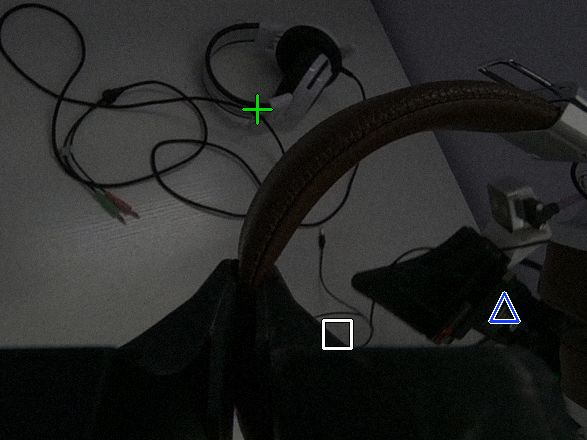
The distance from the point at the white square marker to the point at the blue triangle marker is 25.3 centimeters.
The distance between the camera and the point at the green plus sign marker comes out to 60.0 centimeters.
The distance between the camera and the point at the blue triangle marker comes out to 40.6 centimeters.
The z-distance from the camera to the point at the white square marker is 61.2 centimeters.
